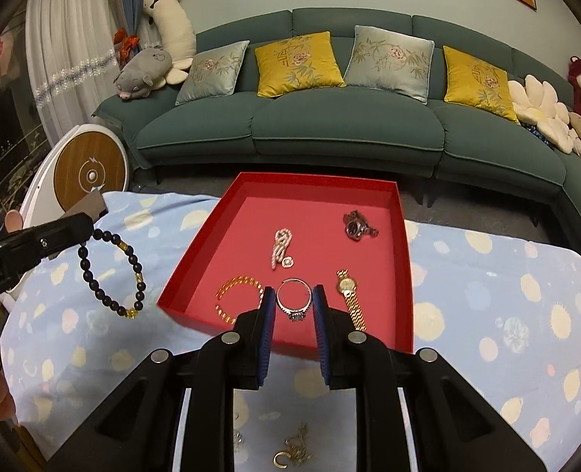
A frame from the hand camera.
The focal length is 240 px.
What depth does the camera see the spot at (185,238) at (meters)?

Close to 0.338 m.

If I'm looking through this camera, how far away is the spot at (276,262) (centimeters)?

The depth is 29.0 cm.

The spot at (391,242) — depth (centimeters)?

The depth is 29.2 cm.

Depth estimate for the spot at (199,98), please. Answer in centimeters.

Close to 109.3 cm.

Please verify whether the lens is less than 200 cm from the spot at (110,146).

Yes.

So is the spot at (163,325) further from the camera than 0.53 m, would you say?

No.

